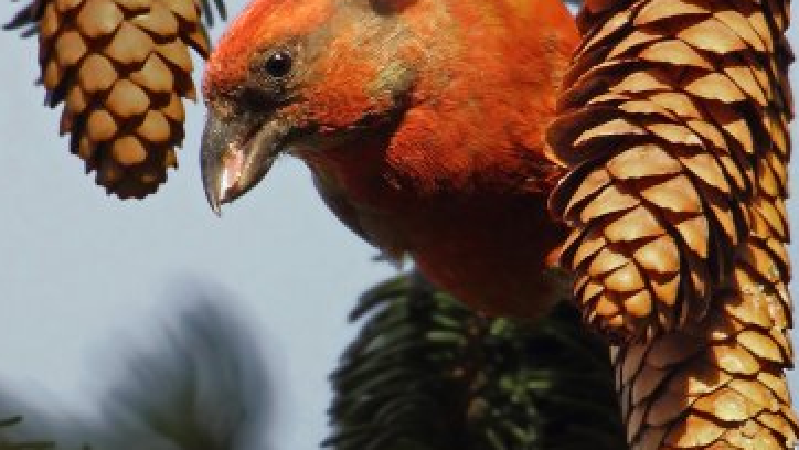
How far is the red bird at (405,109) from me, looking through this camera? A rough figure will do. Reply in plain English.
The distance between the camera and the red bird at (405,109) comes out to 551 mm.
